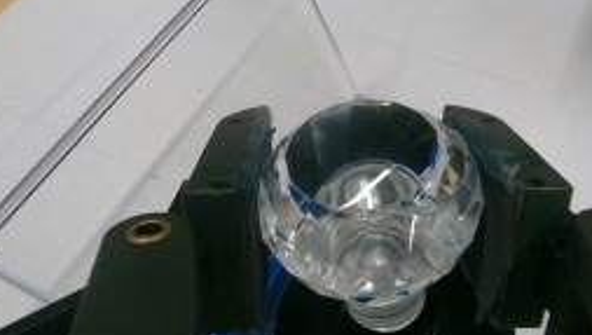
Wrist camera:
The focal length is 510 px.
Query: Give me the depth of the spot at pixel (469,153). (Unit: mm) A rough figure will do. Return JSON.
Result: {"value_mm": 96}
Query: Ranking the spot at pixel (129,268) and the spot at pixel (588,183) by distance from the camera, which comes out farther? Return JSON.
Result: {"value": "spot at pixel (588,183)"}
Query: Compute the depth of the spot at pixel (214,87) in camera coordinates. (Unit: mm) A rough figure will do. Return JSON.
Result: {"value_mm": 185}
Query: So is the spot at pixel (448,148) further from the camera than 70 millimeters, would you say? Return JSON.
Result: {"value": true}
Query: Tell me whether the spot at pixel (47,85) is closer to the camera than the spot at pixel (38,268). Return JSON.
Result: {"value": false}
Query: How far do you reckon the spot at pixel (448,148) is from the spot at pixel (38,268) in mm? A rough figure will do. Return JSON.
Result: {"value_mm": 114}
